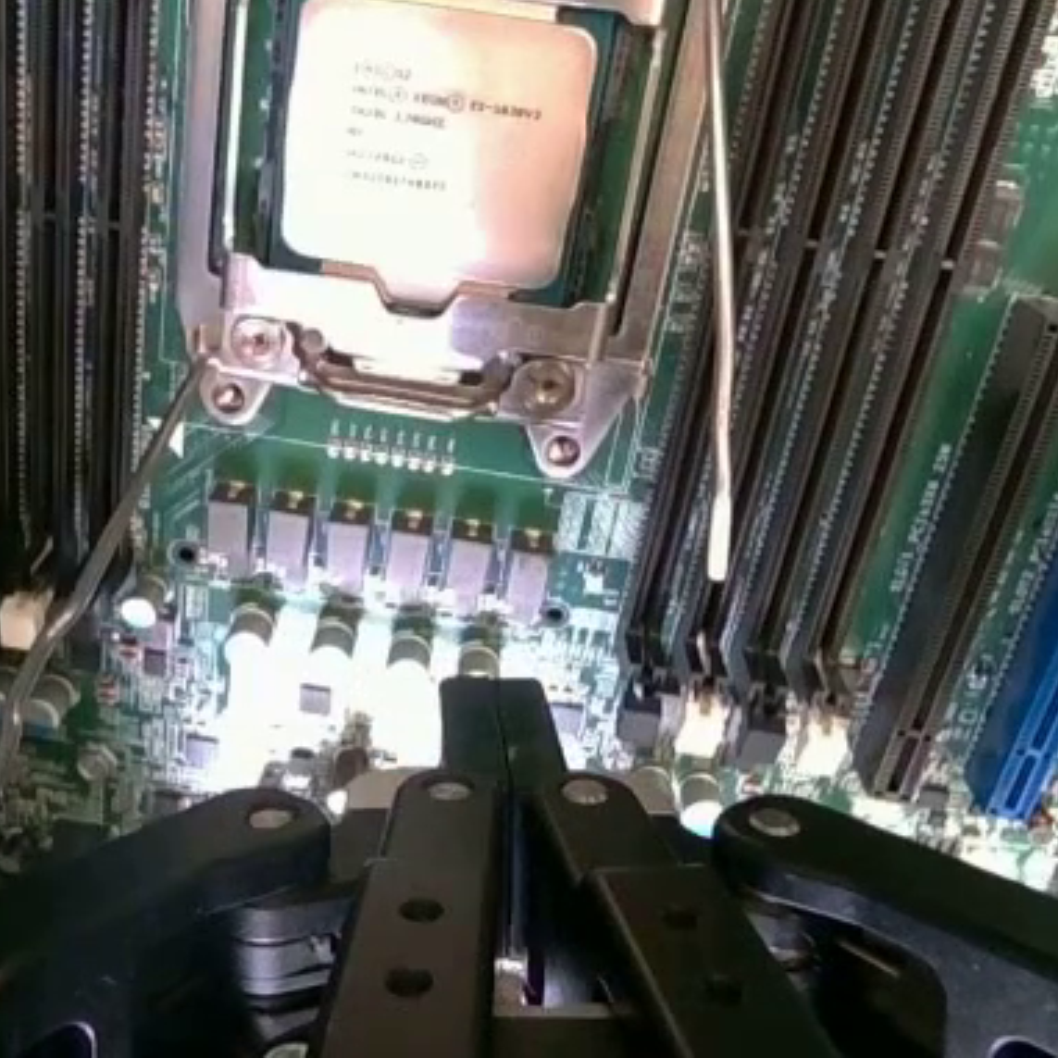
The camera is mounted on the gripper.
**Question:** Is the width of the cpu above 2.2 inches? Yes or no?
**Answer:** No

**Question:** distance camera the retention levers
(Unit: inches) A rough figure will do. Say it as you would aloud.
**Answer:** Six inches

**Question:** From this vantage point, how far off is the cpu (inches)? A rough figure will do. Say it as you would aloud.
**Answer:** Six inches

